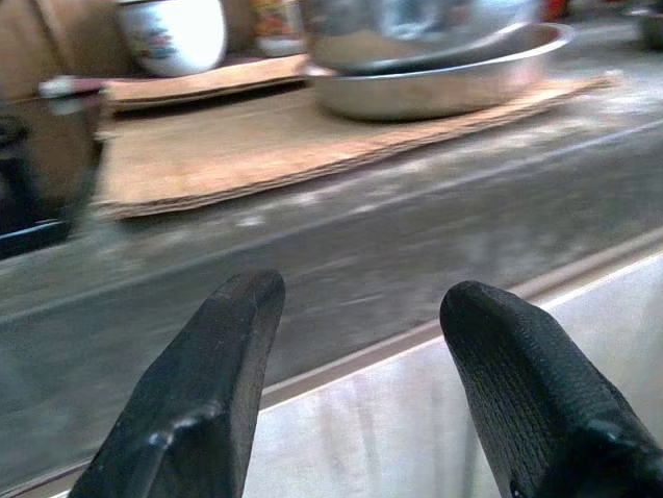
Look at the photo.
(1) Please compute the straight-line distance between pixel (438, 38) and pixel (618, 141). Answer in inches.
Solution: 4.0
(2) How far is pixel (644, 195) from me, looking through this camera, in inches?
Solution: 9.1
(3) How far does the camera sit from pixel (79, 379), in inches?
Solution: 6.3
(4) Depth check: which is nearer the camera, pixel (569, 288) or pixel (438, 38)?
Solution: pixel (438, 38)
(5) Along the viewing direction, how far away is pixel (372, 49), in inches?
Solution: 8.3
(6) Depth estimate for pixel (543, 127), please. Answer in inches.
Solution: 8.5
